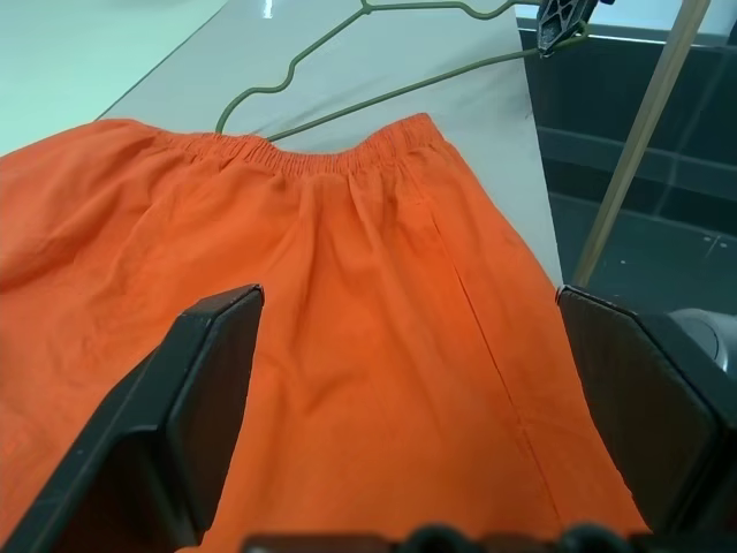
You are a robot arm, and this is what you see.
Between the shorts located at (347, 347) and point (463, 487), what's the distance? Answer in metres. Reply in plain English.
The 3D distance between the shorts located at (347, 347) and point (463, 487) comes to 0.07 m.
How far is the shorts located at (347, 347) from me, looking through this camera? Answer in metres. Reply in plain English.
From the lens, the shorts located at (347, 347) is about 0.20 m away.
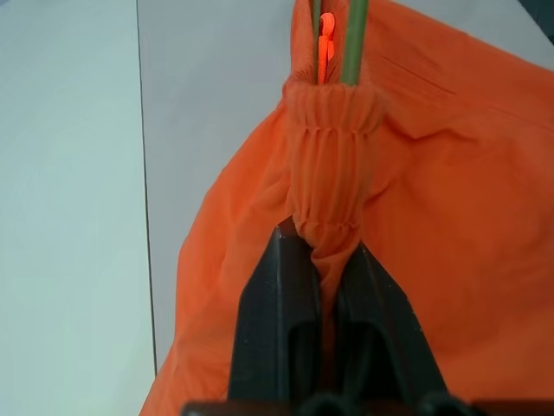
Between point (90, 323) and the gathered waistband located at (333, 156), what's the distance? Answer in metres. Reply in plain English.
The 3D distance between point (90, 323) and the gathered waistband located at (333, 156) comes to 0.34 m.
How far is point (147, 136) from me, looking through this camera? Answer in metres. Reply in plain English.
From the lens, point (147, 136) is about 0.38 m away.
